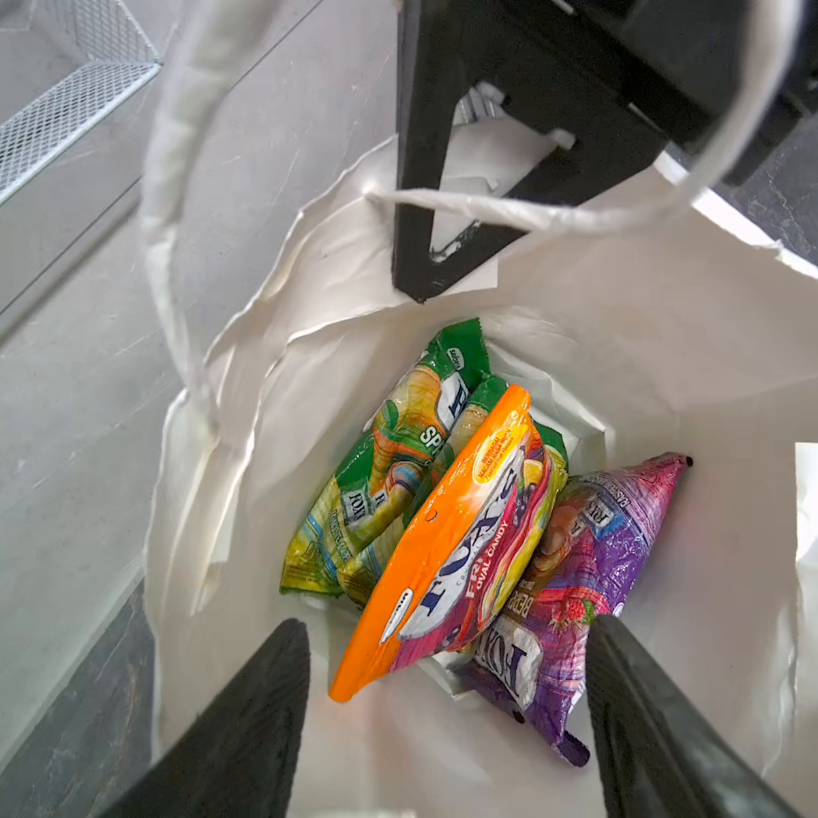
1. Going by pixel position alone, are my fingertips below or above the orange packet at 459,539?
Below
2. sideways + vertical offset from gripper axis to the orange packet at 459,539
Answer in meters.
right: 0.005 and down: 0.045
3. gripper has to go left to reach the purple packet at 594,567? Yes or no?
No
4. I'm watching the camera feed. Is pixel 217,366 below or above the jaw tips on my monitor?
Above
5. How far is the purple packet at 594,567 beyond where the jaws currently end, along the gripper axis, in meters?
0.086
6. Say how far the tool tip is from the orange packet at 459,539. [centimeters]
8.9
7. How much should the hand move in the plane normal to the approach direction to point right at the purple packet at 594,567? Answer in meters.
right: 0.066 and down: 0.070
